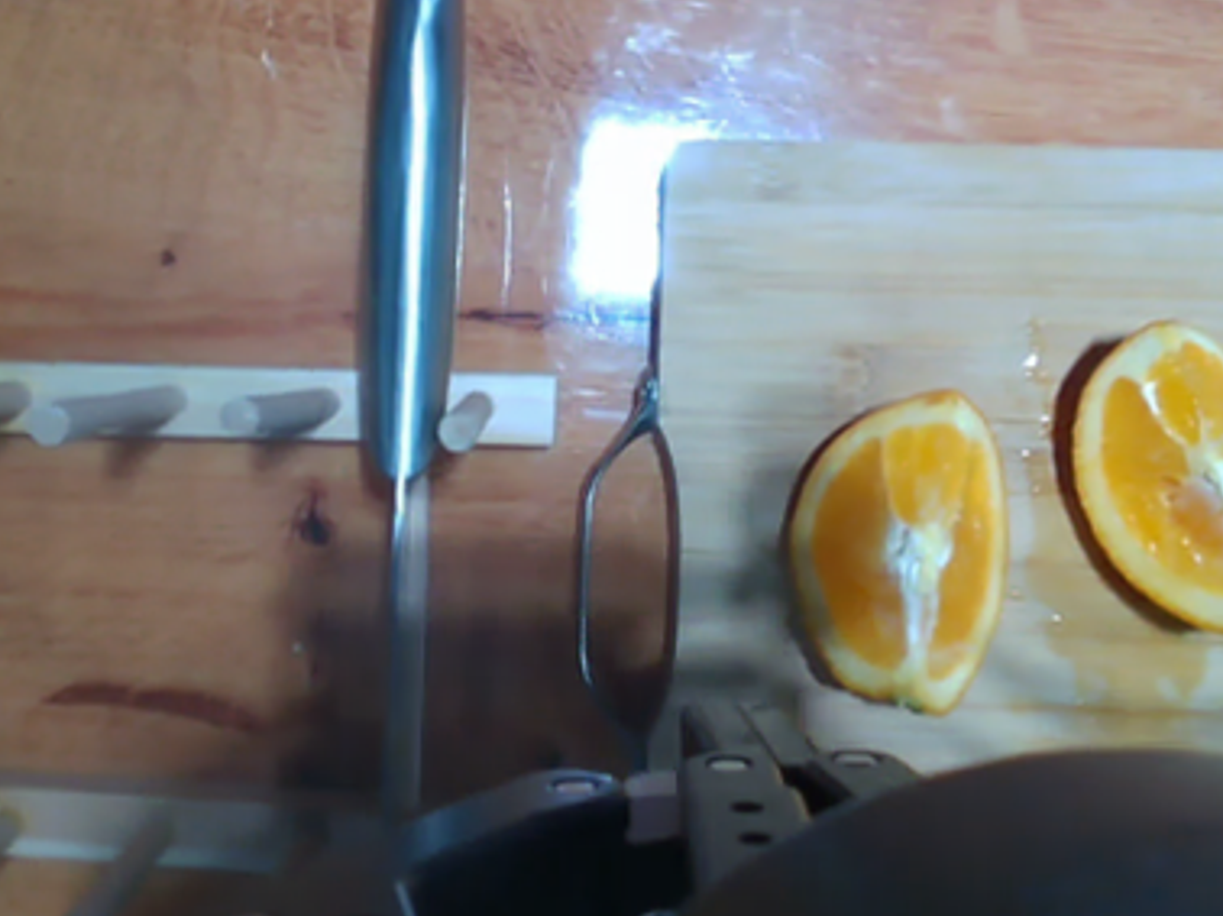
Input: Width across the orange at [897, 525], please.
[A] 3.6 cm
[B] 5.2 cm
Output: B
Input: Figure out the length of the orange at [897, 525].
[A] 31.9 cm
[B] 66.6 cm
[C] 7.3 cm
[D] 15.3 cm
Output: C
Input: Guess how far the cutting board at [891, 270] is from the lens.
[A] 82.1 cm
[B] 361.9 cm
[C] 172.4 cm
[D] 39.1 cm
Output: D
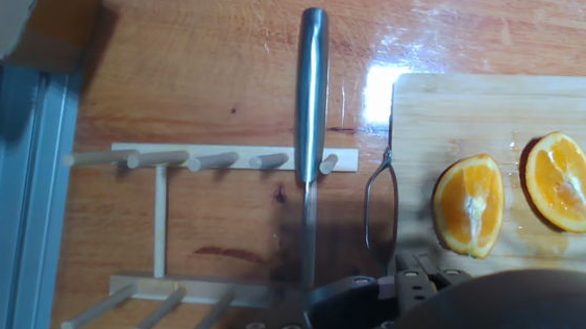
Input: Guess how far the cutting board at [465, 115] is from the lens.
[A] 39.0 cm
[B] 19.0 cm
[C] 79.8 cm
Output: A
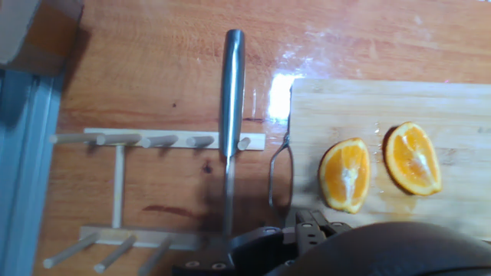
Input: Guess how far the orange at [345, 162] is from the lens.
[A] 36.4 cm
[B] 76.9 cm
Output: A
